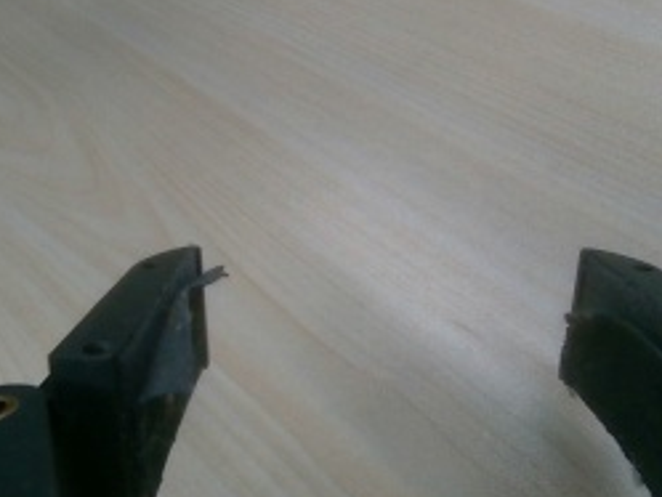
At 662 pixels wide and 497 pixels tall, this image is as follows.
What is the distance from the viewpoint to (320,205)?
159mm

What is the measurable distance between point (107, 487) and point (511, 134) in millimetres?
129

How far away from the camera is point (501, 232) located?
143 mm

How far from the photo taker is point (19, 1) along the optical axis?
0.801 ft

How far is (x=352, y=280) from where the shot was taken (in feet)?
0.480

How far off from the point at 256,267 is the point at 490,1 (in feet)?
0.365

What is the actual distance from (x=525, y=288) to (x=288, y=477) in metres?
0.069

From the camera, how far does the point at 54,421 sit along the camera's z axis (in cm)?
6.7

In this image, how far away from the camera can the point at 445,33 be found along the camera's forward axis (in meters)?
0.178

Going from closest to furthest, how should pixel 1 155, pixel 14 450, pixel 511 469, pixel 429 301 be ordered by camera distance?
pixel 14 450, pixel 511 469, pixel 429 301, pixel 1 155

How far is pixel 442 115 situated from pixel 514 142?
0.022 metres

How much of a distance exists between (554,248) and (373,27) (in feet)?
0.313

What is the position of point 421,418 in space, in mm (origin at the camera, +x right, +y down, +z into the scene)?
(20, 37, 127)

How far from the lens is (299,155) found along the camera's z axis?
0.169 metres

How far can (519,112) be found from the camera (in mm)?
158

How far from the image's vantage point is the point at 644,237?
134 mm

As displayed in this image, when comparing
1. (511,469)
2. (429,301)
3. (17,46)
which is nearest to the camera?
(511,469)

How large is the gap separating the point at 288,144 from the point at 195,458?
9.0 cm

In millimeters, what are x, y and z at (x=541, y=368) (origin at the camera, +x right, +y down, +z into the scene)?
(46, 26, 126)

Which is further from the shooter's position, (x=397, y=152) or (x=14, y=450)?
(x=397, y=152)

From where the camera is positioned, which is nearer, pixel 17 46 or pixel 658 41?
pixel 658 41

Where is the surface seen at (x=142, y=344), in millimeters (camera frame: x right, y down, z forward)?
(-23, 12, 72)

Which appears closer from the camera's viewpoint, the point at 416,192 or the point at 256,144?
the point at 416,192
